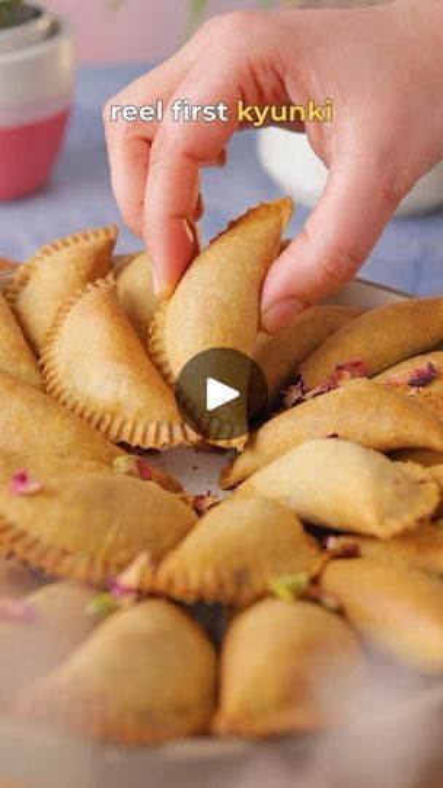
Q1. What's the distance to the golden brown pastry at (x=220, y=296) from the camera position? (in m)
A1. Roughly 0.55 m.

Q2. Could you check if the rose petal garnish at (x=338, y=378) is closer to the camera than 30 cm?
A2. no

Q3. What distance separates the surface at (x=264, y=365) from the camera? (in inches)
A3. I'd say 23 in.

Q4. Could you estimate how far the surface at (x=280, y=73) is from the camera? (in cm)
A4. That's 57 cm.

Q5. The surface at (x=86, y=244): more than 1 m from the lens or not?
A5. no

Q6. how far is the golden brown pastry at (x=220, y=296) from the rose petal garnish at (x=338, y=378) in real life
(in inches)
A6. Roughly 2 in.

